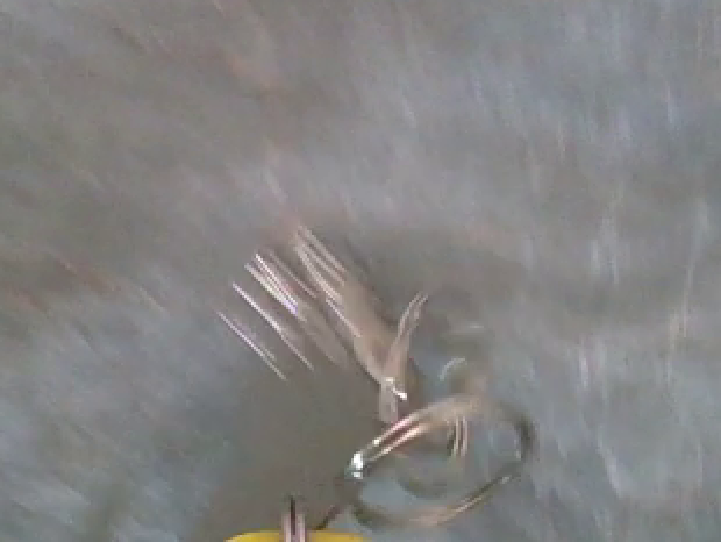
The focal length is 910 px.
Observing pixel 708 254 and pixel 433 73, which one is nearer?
pixel 708 254

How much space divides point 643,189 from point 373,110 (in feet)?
0.249

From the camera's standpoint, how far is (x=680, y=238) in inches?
8.59

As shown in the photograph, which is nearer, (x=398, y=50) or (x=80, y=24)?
(x=398, y=50)

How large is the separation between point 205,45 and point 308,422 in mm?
123

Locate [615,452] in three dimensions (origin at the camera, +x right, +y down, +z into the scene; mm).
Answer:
(57, 41, 211)

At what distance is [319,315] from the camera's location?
0.244 meters

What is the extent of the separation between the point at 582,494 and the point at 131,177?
159 millimetres

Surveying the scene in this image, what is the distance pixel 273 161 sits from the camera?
0.261 metres

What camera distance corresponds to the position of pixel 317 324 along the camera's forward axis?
24.4cm

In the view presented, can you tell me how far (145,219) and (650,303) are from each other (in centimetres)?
14.5

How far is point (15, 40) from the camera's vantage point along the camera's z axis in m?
0.311

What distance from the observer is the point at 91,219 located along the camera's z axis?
27.9 cm

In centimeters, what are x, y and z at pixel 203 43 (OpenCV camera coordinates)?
(-5.0, -7.2, 28.1)

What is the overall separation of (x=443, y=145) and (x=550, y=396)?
7.2cm

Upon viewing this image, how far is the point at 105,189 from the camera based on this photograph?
280mm

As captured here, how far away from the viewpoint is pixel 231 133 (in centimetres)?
26.9

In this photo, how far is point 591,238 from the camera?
0.225m

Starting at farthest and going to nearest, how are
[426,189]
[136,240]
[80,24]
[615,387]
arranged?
[80,24] > [136,240] > [426,189] > [615,387]

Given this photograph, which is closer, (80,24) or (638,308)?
(638,308)

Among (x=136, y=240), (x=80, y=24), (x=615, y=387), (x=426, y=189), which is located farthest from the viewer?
(x=80, y=24)

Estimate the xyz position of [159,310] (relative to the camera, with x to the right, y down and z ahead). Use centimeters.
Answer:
(-5.9, 1.1, 26.2)

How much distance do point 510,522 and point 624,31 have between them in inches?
4.96
